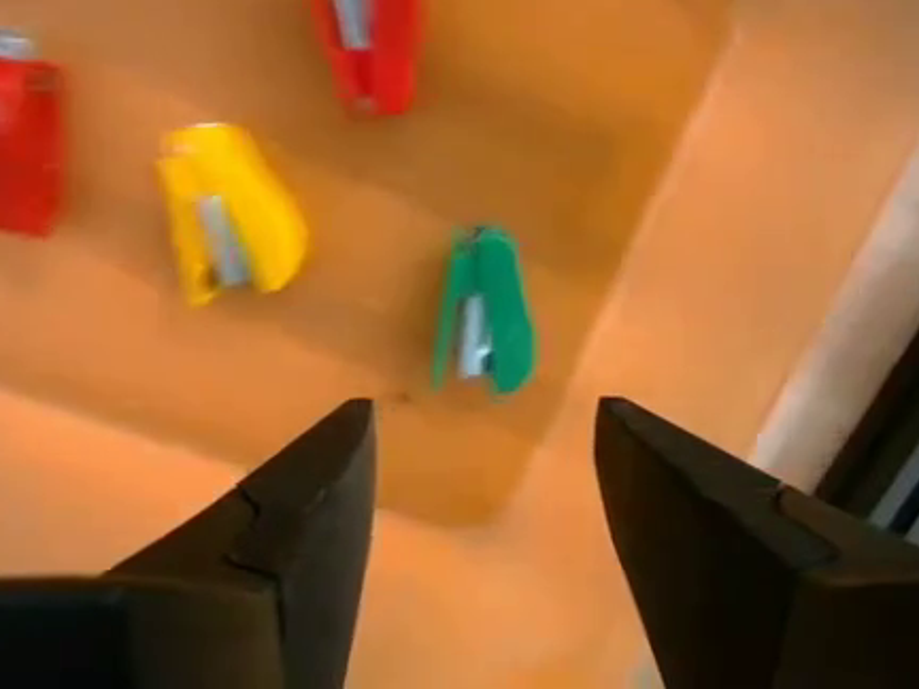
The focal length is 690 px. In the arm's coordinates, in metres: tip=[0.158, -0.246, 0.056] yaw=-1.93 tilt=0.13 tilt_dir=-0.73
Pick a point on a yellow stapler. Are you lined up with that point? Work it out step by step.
Yellow stapler: at (239, 232)
Going straight down, the gripper lands at: (461, 322)
Error right in the picture ≈ -0.051 m
Error up in the picture ≈ 0.024 m
Picture right, in the arm's axes = (cos(yaw), sin(yaw)) = (cos(-1.93), sin(-1.93)) = (-0.352, -0.936)
Picture up, in the arm's axes = (-sin(yaw), cos(yaw)) = (0.936, -0.352)
Move = error right · picture right + error up · picture up = -0.051 · (-0.352, -0.936) + 0.024 · (0.936, -0.352) = (0.040, 0.039) m
Target = tip + move = (0.158, -0.246) + (0.040, 0.039) = (0.198, -0.207) m
Distance to move = √(0.040² + 0.039²) = 0.056 m
Lined up (within 0.02 m)? 0.056 ≥ 0.02, so no
